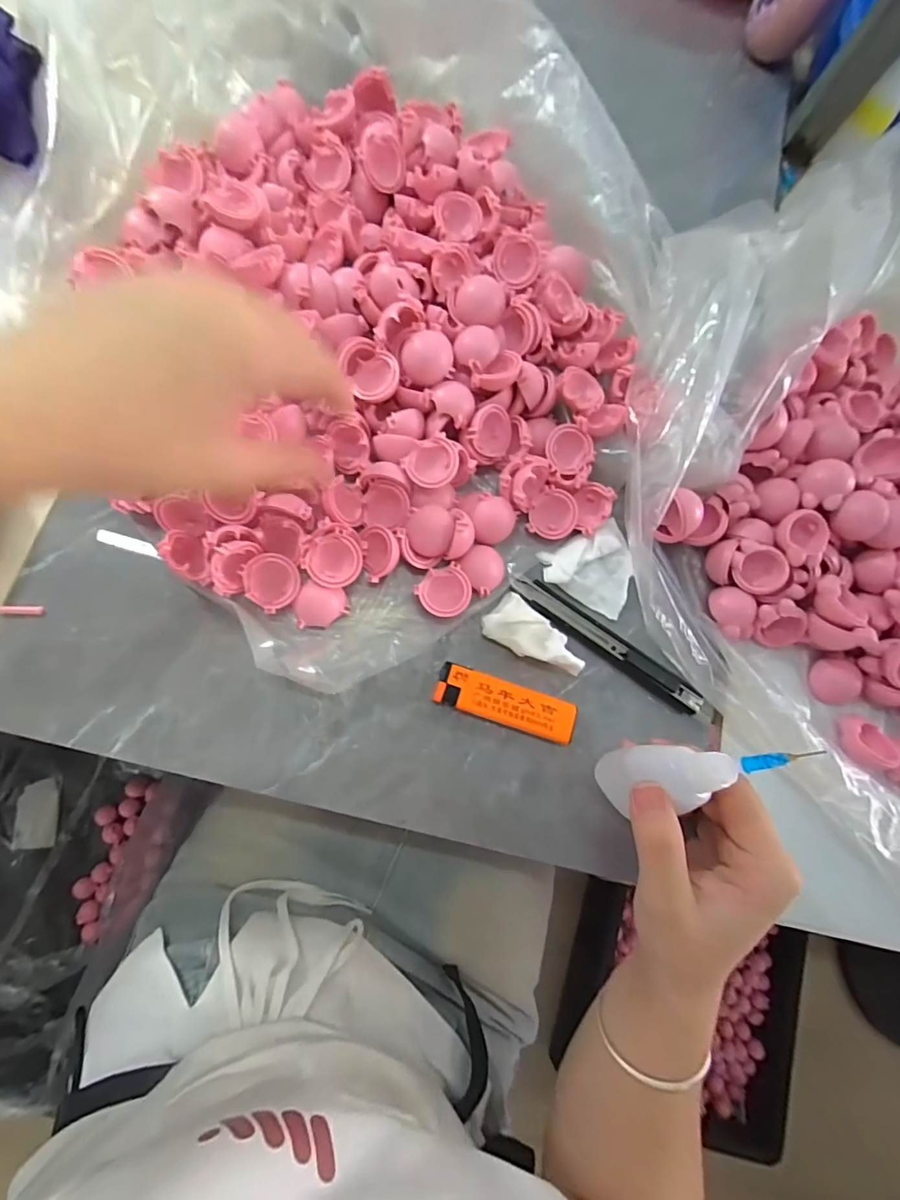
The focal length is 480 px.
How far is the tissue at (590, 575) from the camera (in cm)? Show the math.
Opposite edges: (574, 536), (615, 620)
Physical size ≈ 5.8 cm
Apparent size = √((615 - 574)² + (620 - 536)²) = 93 px
Depth = focal length · physical size / apparent size = 480 · 5.8 / 93 = 29.9 cm
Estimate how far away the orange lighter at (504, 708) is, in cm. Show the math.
Opposite edges: (438, 681), (574, 727)
Physical size ≈ 8.2 cm
Apparent size = √((574 - 438)² + (727 - 681)²) = 144 px
Depth = focal length · physical size / apparent size = 480 · 8.2 / 144 = 27.3 cm
